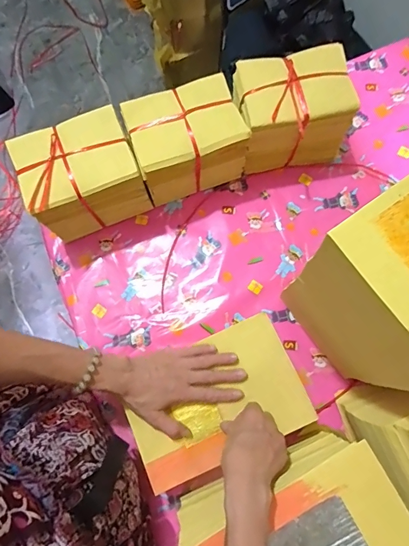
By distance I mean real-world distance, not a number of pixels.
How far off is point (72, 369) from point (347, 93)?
0.525 m

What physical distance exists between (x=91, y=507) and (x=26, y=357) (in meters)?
0.159

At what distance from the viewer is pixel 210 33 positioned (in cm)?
133.8

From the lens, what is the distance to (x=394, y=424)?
0.435 metres

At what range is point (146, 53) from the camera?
1605 millimetres

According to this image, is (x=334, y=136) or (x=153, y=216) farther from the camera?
(x=153, y=216)

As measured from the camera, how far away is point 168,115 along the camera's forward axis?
571 mm

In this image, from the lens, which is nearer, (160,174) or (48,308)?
(160,174)

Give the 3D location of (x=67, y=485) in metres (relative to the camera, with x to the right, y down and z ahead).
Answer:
(-0.136, 0.211, 0.387)

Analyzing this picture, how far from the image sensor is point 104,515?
1.283 ft

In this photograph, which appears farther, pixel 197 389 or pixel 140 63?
pixel 140 63

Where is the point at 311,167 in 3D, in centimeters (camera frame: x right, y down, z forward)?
(18.8, -18.5, 68.2)

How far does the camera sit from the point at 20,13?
1609 millimetres

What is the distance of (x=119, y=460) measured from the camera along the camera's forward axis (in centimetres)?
46.9

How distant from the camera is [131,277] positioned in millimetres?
644

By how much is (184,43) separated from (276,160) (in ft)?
3.203

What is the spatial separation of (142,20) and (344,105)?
1379mm

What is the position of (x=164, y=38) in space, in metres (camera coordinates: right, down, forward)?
(-0.146, -0.858, 1.426)

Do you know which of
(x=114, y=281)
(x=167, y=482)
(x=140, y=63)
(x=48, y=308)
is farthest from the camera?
(x=140, y=63)

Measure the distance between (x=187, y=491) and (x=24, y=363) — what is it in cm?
31.7

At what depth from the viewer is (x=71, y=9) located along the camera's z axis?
165.8cm

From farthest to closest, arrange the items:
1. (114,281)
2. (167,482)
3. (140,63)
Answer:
1. (140,63)
2. (114,281)
3. (167,482)

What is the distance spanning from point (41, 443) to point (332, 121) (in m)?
0.566
